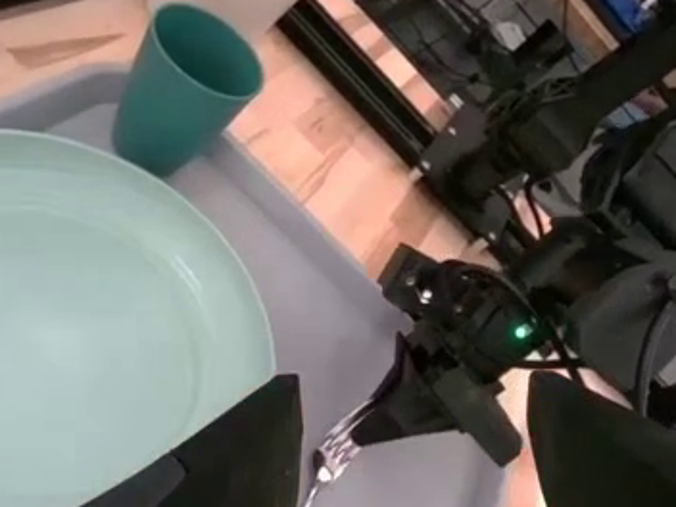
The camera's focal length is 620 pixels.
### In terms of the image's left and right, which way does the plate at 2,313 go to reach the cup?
right

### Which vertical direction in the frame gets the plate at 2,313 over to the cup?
up

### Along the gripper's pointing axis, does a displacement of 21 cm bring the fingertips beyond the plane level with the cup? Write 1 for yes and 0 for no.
0

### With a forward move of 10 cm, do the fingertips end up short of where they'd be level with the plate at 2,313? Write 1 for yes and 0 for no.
1

